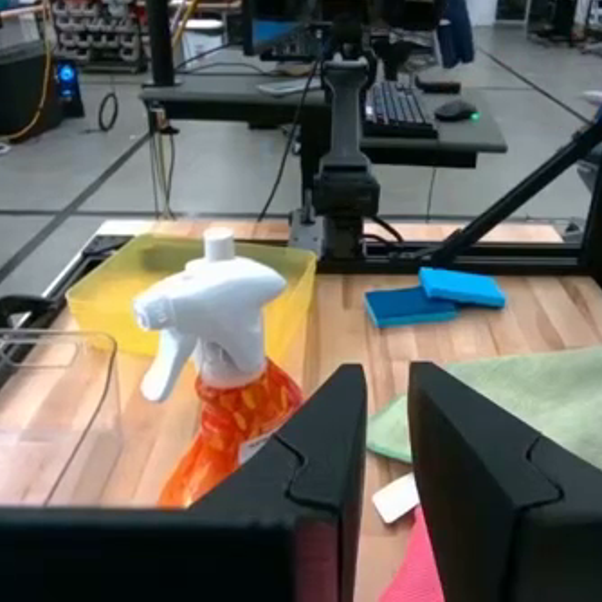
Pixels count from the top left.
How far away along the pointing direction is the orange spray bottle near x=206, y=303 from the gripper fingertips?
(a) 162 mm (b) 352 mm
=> (a) 162 mm
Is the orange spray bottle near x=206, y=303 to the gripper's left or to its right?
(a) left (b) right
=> (a) left
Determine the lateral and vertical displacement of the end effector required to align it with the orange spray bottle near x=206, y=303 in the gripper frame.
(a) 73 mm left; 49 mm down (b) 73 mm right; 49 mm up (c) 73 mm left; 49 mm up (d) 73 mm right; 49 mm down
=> (a) 73 mm left; 49 mm down
